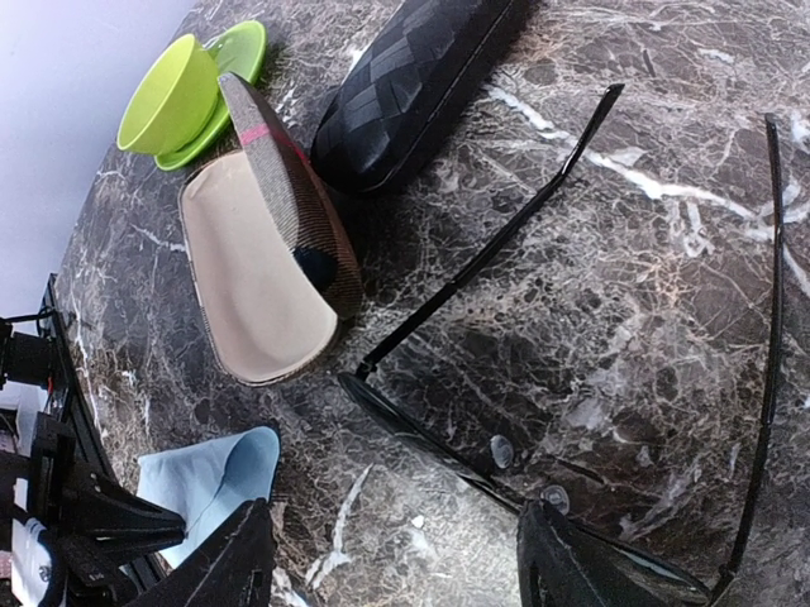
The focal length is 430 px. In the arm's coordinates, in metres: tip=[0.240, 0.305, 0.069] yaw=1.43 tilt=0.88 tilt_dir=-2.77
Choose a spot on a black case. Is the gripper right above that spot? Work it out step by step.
Black case: at (400, 101)
Spot straight below the gripper: (483, 491)
Offset right in the picture ≈ -0.011 m
Offset up in the picture ≈ 0.147 m
Picture right, in the arm's axes = (cos(yaw), sin(yaw)) = (cos(1.43), sin(1.43)) = (0.140, 0.990)
Picture up, in the arm's axes = (-sin(yaw), cos(yaw)) = (-0.990, 0.140)
Move = offset right × picture right + offset up × picture up = -0.011 × (0.140, 0.990) + 0.147 × (-0.990, 0.140) = (-0.147, 0.010) m
Target = tip + move = (0.240, 0.305) + (-0.147, 0.010) = (0.093, 0.315) m
Distance to move = √((-0.147)² + 0.010²) = 0.147 m
Lined up (within 0.02 m)? 0.147 ≥ 0.02, so no
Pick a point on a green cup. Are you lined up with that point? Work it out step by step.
Green cup: at (170, 108)
Spot straight below the gripper: (483, 491)
Offset right in the picture ≈ -0.199 m
Offset up in the picture ≈ 0.240 m
Picture right, in the arm's axes = (cos(yaw), sin(yaw)) = (cos(1.43), sin(1.43)) = (0.140, 0.990)
Picture up, in the arm's axes = (-sin(yaw), cos(yaw)) = (-0.990, 0.140)
Move = offset right × picture right + offset up × picture up = -0.199 × (0.140, 0.990) + 0.240 × (-0.990, 0.140) = (-0.265, -0.163) m
Target = tip + move = (0.240, 0.305) + (-0.265, -0.163) = (-0.025, 0.142) m
Distance to move = √((-0.265)² + (-0.163)²) = 0.311 m
Lined up (within 0.02 m)? 0.311 ≥ 0.02, so no
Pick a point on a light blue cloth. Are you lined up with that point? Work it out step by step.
Light blue cloth: at (200, 481)
Spot straight below the gripper: (483, 491)
Offset right in the picture ≈ -0.174 m
Offset up in the picture ≈ -0.013 m (measured in the arm's xy plane; from this camera angle, the point appears above the landing spot)
Picture right, in the arm's axes = (cos(yaw), sin(yaw)) = (cos(1.43), sin(1.43)) = (0.140, 0.990)
Picture up, in the arm's axes = (-sin(yaw), cos(yaw)) = (-0.990, 0.140)
Move = offset right × picture right + offset up × picture up = -0.174 × (0.140, 0.990) + (-0.013) × (-0.990, 0.140) = (-0.011, -0.174) m
Target = tip + move = (0.240, 0.305) + (-0.011, -0.174) = (0.229, 0.131) m
Distance to move = √((-0.011)² + (-0.174)²) = 0.174 m
Lined up (within 0.02 m)? 0.174 ≥ 0.02, so no
